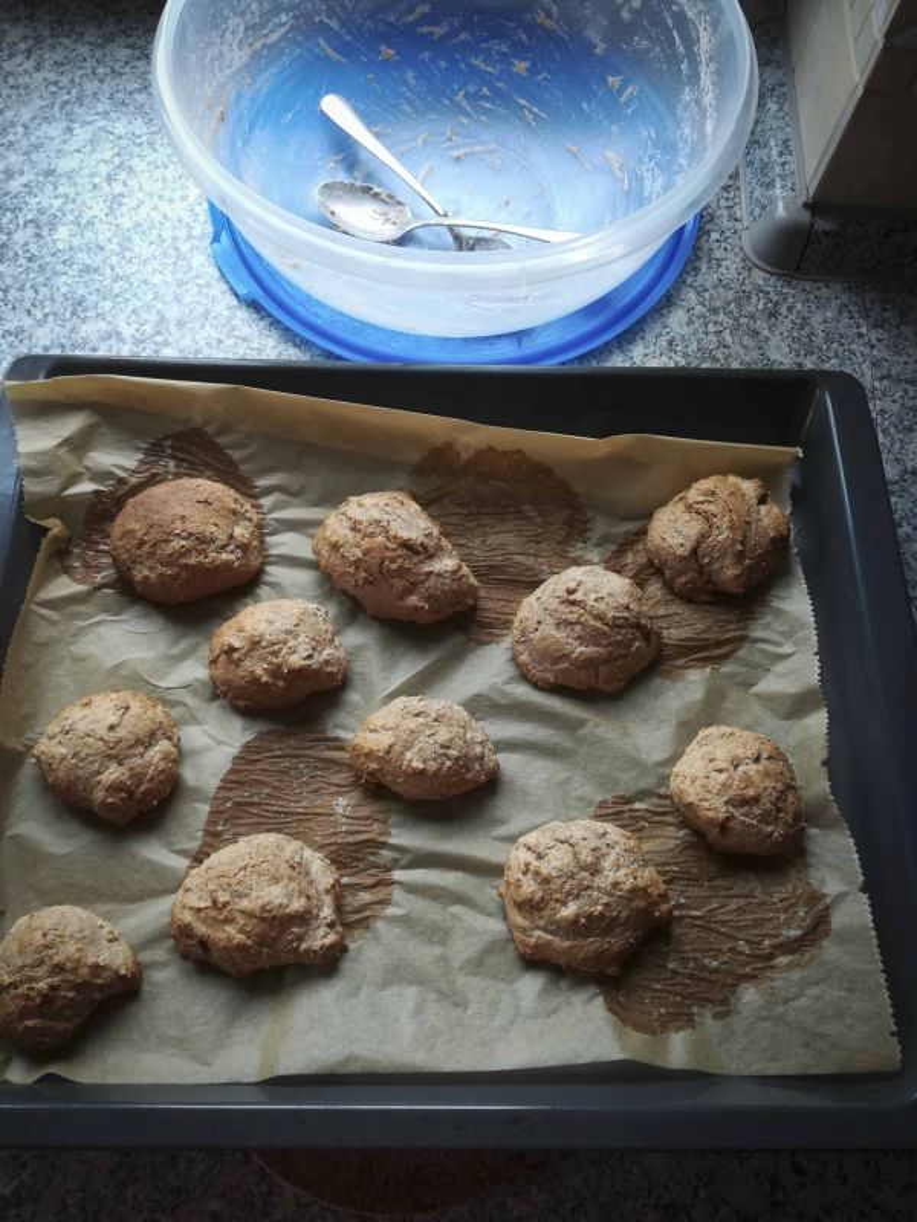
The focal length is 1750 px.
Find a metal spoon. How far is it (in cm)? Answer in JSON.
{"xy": [398, 216], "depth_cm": 104.7}
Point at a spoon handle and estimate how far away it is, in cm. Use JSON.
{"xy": [497, 228], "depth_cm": 101.3}
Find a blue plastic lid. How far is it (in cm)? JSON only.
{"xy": [447, 350], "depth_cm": 104.9}
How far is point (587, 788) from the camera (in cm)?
90.7
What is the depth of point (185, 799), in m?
0.905
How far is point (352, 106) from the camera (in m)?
1.080
